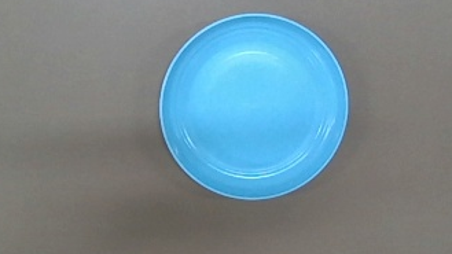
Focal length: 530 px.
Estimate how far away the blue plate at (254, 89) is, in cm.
55.8
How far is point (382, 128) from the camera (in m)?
0.593
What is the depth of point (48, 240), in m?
0.595
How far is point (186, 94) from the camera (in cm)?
56.3
